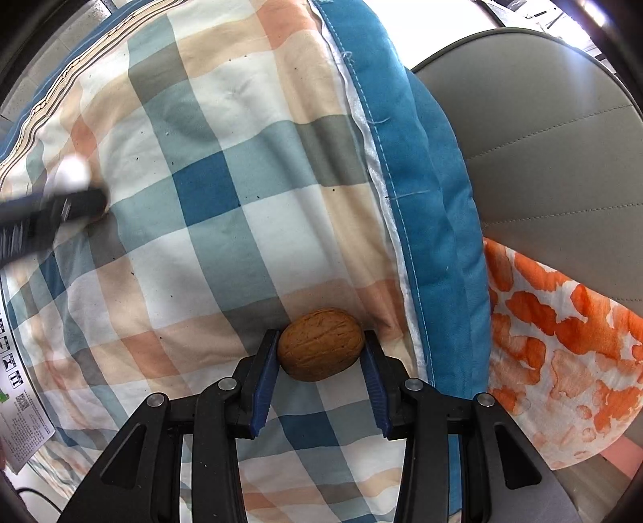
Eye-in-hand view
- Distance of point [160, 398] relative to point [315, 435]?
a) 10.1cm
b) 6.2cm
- a)
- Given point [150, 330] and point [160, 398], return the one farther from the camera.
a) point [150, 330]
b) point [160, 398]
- a)
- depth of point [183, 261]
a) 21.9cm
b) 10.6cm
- b)
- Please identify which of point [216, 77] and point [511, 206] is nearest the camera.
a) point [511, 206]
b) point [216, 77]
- b)
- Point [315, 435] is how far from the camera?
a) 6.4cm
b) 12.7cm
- b)
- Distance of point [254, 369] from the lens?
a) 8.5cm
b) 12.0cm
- a)
